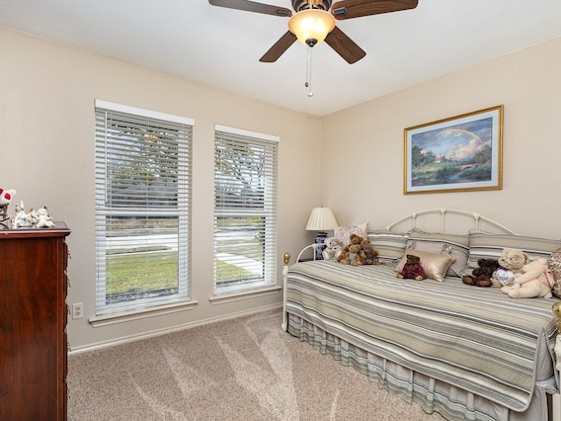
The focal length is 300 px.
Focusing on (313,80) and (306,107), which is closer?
(313,80)

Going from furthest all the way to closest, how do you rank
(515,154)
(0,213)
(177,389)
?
(515,154) → (177,389) → (0,213)

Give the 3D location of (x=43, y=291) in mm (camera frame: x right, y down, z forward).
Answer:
(-887, 302, 1139)

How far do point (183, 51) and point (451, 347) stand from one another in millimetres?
2847

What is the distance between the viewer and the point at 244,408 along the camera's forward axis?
177 centimetres

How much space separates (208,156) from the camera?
311 centimetres

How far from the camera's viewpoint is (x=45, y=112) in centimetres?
236

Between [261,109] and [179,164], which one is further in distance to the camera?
[261,109]

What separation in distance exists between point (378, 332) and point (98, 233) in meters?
2.39

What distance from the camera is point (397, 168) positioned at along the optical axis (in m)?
3.14

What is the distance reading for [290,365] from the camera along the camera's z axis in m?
2.26

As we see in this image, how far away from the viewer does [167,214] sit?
9.55 ft

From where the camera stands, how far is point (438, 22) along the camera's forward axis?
1.99 metres

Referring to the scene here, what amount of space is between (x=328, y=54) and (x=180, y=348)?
2.77 meters

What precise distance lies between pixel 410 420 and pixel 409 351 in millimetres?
361

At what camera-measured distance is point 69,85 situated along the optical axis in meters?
2.44

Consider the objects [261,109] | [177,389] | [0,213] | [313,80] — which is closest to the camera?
[0,213]

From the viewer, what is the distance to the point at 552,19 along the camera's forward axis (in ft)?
6.29

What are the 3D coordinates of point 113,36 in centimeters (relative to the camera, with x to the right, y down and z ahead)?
(-126, -131, 227)

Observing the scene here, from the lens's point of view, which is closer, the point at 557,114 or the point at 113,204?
the point at 557,114

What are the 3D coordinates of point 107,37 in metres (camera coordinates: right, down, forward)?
(-1.31, -1.31, 2.29)

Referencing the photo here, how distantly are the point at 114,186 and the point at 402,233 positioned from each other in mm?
2754

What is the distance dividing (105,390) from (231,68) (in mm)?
2683
